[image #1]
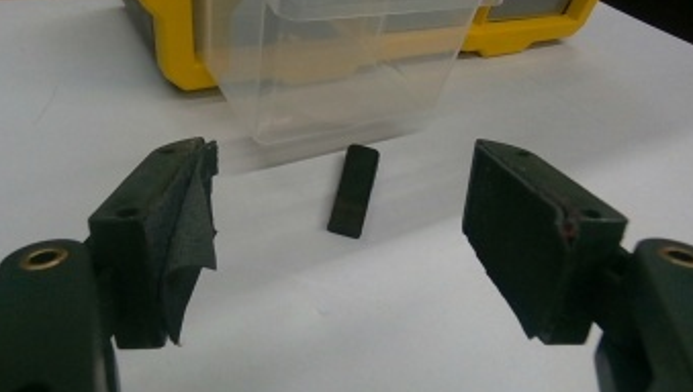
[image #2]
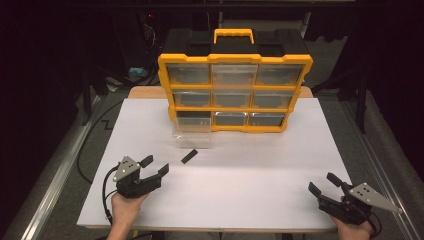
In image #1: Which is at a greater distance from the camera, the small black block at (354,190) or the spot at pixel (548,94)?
spot at pixel (548,94)

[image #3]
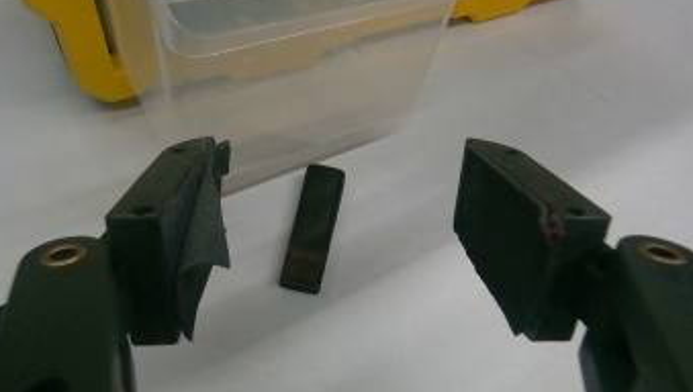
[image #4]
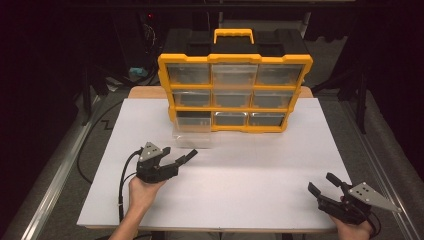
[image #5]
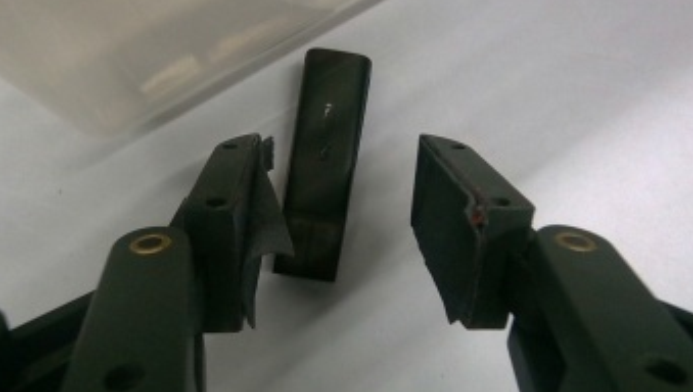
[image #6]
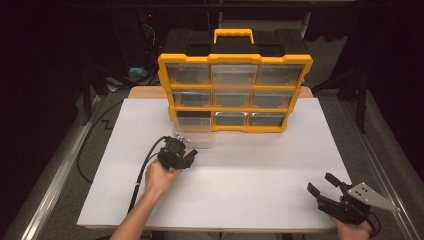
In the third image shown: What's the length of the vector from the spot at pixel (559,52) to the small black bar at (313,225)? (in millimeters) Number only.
248

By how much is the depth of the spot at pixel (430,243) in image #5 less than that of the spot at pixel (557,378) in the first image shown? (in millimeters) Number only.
79

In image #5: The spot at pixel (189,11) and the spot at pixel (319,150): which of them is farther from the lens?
spot at pixel (189,11)

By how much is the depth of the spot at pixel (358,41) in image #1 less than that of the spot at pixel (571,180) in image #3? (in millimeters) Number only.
44

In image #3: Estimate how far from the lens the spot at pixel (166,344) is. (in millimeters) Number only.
81

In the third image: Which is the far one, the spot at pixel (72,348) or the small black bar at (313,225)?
small black bar at (313,225)

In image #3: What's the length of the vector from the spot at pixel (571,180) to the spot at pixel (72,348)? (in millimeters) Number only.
243

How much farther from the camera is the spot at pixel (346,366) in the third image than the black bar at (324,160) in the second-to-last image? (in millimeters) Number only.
49

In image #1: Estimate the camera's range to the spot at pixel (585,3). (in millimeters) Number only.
419

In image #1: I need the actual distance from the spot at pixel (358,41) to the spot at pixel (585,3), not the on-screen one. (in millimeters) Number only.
326

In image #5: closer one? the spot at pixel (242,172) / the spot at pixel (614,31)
spot at pixel (242,172)

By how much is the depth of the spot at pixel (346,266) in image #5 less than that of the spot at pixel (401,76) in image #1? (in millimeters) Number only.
112

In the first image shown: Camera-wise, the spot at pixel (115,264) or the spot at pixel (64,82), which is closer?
spot at pixel (115,264)

